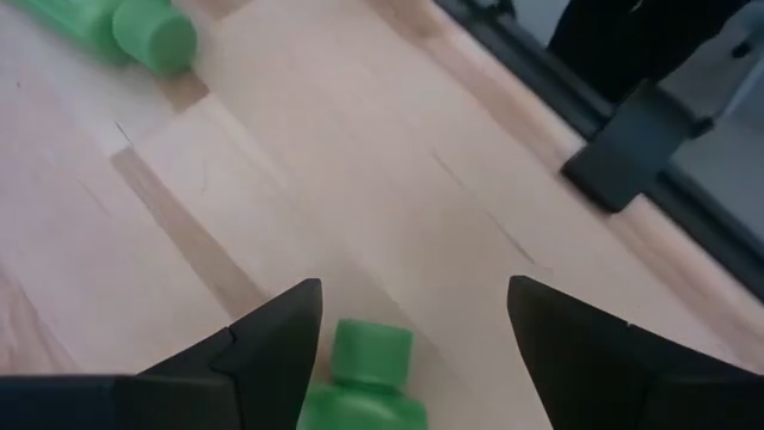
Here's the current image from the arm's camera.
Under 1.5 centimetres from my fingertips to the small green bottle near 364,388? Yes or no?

No

